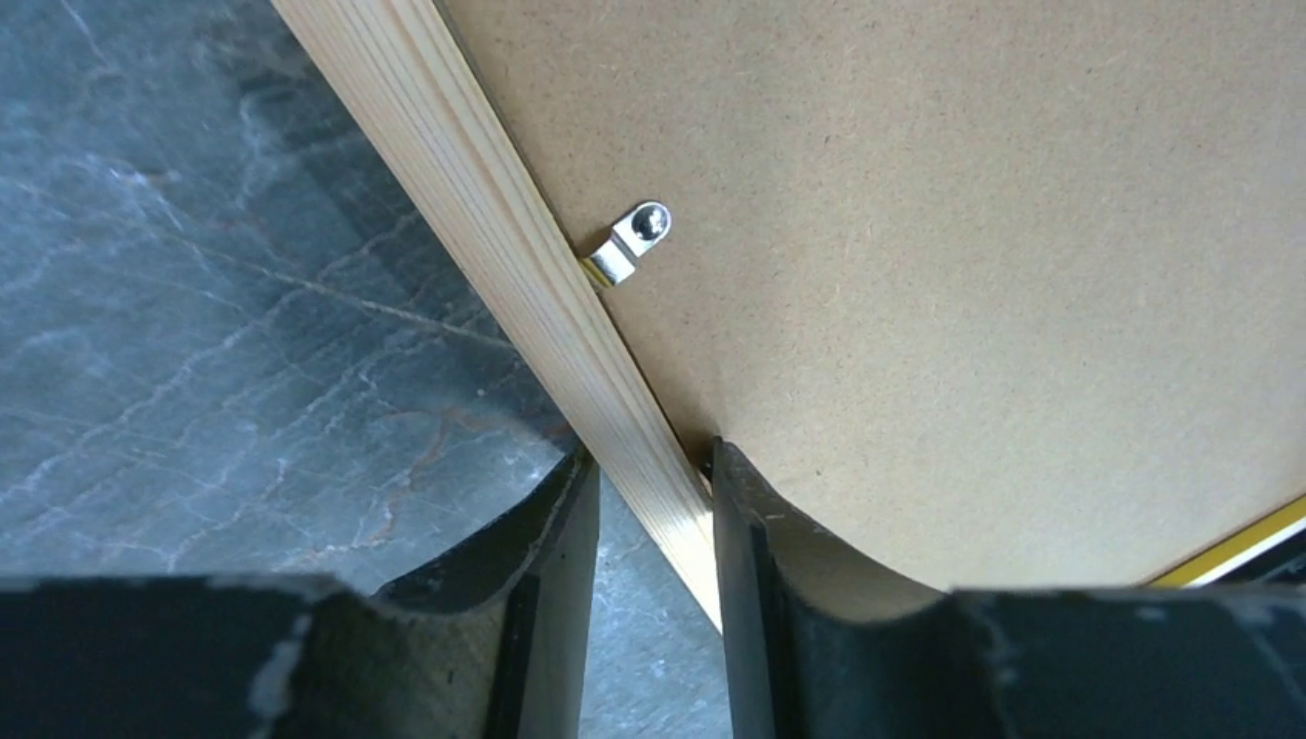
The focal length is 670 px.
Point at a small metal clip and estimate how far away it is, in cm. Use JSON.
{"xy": [641, 227], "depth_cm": 11.8}
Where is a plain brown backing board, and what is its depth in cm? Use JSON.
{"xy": [963, 299], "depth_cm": 15.6}
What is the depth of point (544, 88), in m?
0.100
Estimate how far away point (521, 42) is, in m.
0.095
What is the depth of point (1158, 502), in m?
0.260
